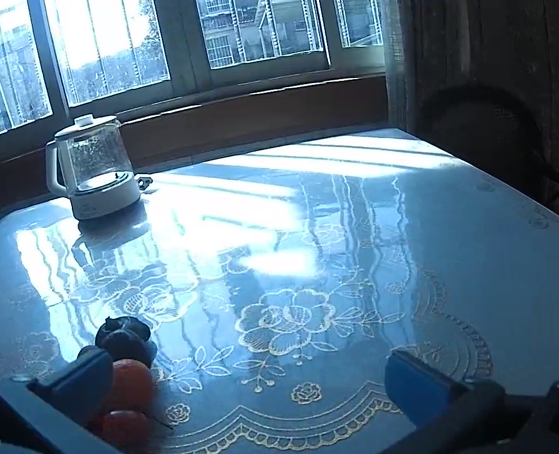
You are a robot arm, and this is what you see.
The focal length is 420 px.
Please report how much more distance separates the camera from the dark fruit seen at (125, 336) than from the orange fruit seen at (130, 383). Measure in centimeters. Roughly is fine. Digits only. 4
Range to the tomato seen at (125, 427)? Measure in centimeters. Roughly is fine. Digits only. 23
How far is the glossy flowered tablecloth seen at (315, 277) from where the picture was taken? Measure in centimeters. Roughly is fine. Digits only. 40
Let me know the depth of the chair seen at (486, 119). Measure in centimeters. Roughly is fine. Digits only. 118
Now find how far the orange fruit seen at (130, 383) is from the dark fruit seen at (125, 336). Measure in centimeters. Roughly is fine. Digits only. 5
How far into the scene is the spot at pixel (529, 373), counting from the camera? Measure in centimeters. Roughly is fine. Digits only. 24
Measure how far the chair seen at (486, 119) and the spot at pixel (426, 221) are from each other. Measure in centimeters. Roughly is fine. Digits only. 92
